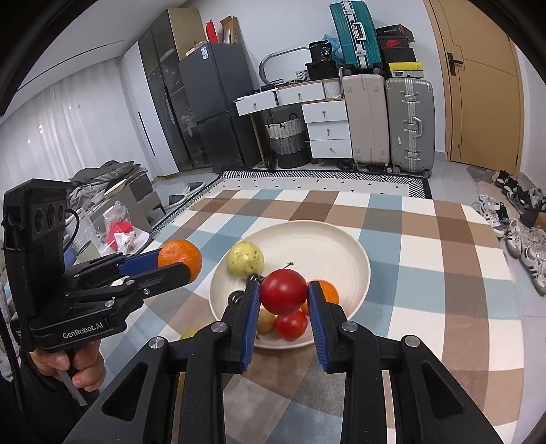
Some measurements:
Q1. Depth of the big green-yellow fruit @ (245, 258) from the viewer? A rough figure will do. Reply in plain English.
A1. Looking through the camera, the big green-yellow fruit @ (245, 258) is about 28 centimetres away.

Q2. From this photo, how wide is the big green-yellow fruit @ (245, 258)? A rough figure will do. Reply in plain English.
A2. From the image, the width of the big green-yellow fruit @ (245, 258) is estimated at 5 centimetres.

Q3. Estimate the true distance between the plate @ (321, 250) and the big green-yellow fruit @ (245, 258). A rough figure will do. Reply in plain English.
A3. As the crow flies, the plate @ (321, 250) to the big green-yellow fruit @ (245, 258) is 12 centimetres.

